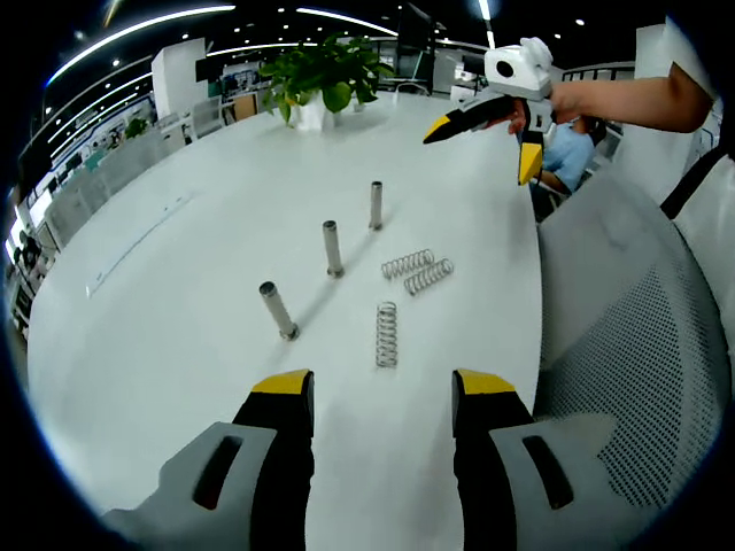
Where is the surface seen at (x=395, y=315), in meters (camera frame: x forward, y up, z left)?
(0.202, -0.039, -0.015)

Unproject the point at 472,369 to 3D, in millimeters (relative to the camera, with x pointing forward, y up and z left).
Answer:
(168, -78, -73)

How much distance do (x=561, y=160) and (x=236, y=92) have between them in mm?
6419

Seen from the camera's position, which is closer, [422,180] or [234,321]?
[234,321]

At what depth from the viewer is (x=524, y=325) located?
0.636ft

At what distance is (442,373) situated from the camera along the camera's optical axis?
0.17m

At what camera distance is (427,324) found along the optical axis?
0.20 meters

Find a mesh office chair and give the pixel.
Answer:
[643,357]

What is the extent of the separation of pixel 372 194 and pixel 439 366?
0.585 ft

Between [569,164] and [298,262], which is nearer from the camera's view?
[298,262]

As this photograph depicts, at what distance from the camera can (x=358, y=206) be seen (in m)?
0.31

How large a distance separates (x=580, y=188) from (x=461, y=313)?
0.26 m

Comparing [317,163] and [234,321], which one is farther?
[317,163]

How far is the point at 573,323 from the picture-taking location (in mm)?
189

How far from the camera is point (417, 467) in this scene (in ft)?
0.39

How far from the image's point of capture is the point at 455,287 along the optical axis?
0.23m

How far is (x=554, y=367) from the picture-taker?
0.582 feet

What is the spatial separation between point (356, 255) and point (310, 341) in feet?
0.34
